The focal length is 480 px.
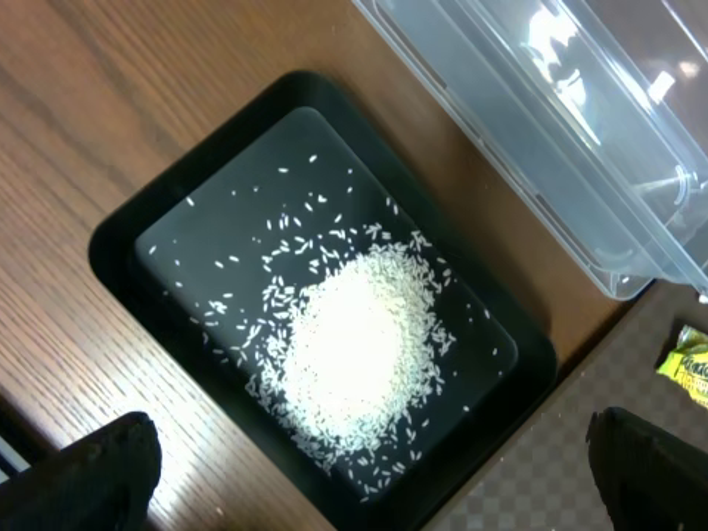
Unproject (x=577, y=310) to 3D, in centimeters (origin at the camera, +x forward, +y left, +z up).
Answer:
(36.4, -17.3, -3.5)

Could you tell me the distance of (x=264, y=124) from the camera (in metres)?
0.332

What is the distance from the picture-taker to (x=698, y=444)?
0.372 m

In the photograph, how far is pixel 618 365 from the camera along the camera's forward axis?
0.364 metres

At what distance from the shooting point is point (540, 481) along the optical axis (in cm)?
35.5

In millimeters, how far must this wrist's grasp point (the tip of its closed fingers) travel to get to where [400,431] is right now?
264

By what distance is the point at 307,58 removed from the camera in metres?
0.345

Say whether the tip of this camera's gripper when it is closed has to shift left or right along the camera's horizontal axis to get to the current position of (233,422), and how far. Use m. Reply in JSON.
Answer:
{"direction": "left", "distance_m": 0.081}

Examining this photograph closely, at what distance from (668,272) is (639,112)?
0.154m

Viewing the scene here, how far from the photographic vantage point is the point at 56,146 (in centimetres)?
32.3

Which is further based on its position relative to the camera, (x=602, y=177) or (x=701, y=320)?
(x=701, y=320)

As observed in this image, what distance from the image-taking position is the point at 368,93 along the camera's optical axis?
349 mm

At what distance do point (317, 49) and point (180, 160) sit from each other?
127 millimetres

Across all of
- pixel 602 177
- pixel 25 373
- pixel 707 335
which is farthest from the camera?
pixel 707 335

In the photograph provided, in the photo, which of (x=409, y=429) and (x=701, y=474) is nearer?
(x=701, y=474)

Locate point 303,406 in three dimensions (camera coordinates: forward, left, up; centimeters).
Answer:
(33.5, 3.5, -9.8)

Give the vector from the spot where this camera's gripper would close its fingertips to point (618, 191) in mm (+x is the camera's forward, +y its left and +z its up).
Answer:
(170, -148, 76)

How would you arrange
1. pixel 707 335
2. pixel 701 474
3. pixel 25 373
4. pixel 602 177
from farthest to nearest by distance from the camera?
pixel 707 335 > pixel 25 373 > pixel 602 177 > pixel 701 474

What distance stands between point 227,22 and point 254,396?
0.857 ft

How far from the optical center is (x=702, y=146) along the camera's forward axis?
1.176 ft

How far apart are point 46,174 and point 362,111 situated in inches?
8.57

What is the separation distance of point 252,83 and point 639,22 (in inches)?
10.87

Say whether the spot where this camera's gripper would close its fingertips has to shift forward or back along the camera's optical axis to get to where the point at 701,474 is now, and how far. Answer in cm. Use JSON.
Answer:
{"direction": "back", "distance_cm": 3.0}

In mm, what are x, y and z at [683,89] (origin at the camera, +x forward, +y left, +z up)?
(336, -239, 128)

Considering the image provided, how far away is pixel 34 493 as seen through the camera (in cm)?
6.4

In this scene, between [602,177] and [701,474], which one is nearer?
[701,474]

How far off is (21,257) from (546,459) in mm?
397
